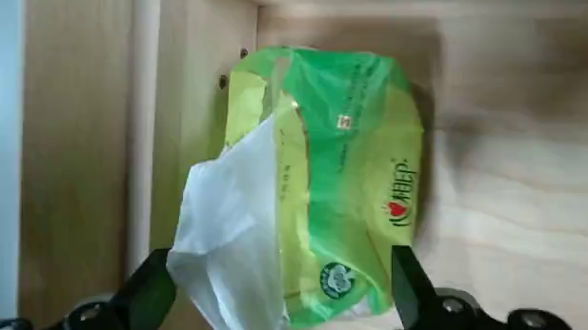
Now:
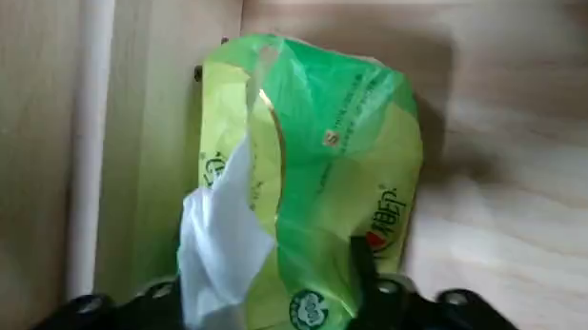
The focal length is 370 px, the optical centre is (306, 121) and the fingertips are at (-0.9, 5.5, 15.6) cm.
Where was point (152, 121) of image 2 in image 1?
[187, 124]
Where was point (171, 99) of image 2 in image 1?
[202, 104]
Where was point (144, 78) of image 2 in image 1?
[181, 89]
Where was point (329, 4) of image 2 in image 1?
[332, 16]
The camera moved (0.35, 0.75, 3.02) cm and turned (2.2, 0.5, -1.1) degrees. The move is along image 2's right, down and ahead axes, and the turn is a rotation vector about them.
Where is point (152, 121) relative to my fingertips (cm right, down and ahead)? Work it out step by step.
Match in image 1: (187, 124)
Lens distortion: small
Corrected for the turn = (187, 124) rotated by (-2.2, -0.5, 1.1) degrees = (183, 136)
Shift in x = 183 - 152 = 31 px
Pixels from centre = 183 - 306 = -123 px
Depth = (focal length * move right - pixels from centre * move ahead) / shift = (370 * 0.35 - (-123) * 3.02) / 31 = (129.5 - (-371.46)) / 31 = 500.96 / 31 = 16.2 cm
Right of the camera = (x - centre x) * depth / focal length = (152 - 306) * 16.2 / 370 = -6.7 cm
Down from the camera = (y - centre y) * depth / focal length = (121 - 121) * 16.2 / 370 = 0.0 cm
From the fingertips = (right, down, depth) - fingertips = (-6.7, 0.0, 16.2) - (-0.9, 5.5, 15.6) = (-5.8, -5.5, 0.6) cm
Would the fingertips close on that exact spot? no
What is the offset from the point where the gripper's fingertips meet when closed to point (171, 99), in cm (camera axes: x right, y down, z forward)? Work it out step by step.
Match in image 1: (202, 104)
Lens distortion: small
Corrected for the turn = (202, 104) rotated by (-2.2, -0.5, 1.1) degrees = (199, 116)
Shift in x = 199 - 171 = 28 px
Pixels from centre = 199 - 306 = -107 px
Depth = (focal length * move right - pixels from centre * move ahead) / shift = (370 * 0.35 - (-107) * 3.02) / 28 = (129.5 - (-323.14)) / 28 = 452.64 / 28 = 16.2 cm
Right of the camera = (x - centre x) * depth / focal length = (171 - 306) * 16.2 / 370 = -5.9 cm
Down from the camera = (y - centre y) * depth / focal length = (99 - 121) * 16.2 / 370 = -1.0 cm
From the fingertips = (right, down, depth) - fingertips = (-5.9, -1.0, 16.2) - (-0.9, 5.5, 15.6) = (-5.0, -6.5, 0.6) cm
Would the fingertips close on that exact spot? no
